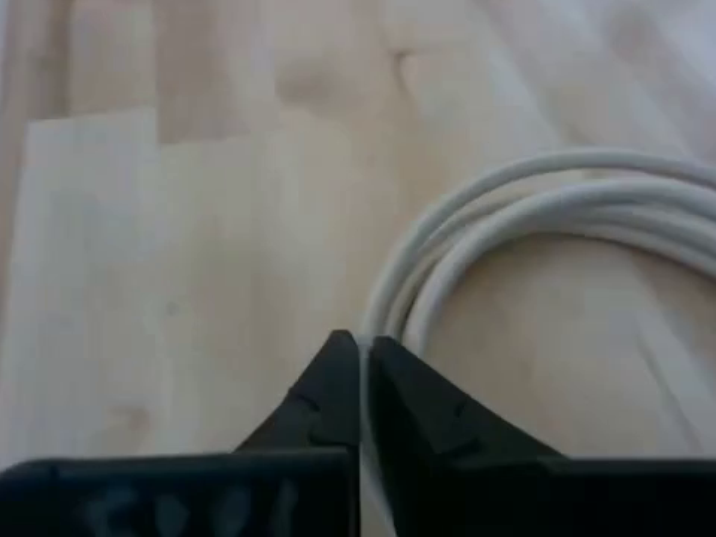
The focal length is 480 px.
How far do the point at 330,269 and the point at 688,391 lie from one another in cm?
7.3

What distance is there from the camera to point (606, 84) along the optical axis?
5.38 inches

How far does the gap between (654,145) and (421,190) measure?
63 mm

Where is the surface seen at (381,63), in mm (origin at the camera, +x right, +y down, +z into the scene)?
(6, -56, 132)

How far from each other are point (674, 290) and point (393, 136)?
2.80 inches

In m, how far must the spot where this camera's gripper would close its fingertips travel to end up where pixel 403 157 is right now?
0.048

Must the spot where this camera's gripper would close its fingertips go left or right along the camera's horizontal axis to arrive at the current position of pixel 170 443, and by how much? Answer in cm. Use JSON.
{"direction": "left", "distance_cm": 3.6}

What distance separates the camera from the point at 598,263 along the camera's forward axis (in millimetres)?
109

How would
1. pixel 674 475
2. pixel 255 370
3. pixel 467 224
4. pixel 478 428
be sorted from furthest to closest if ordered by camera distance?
pixel 467 224
pixel 255 370
pixel 478 428
pixel 674 475

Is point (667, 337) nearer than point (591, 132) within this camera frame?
Yes

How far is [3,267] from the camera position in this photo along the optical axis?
0.301 ft

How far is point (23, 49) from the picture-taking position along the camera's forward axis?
4.70 inches

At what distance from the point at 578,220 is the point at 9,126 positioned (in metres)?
0.132

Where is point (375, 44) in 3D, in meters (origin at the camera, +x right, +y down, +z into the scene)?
(0.005, -0.062, 0.135)

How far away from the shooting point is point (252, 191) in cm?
10.7

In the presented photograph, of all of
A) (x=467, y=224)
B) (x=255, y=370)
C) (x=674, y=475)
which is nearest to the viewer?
(x=674, y=475)

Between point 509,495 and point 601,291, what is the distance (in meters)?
0.075

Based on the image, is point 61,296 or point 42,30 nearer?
point 61,296

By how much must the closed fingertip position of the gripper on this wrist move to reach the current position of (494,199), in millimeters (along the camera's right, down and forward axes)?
(28, -36, 3)

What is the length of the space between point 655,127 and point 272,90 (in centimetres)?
9.9

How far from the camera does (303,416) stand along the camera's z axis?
6.8 centimetres

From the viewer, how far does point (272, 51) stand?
12.9 centimetres

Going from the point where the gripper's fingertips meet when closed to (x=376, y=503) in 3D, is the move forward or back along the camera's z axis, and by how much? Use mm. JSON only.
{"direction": "back", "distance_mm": 22}

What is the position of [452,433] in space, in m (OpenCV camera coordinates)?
(0.012, 0.022, 0.065)

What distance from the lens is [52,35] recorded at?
0.122 metres

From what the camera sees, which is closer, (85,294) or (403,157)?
(85,294)

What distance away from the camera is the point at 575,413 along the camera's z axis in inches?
3.65
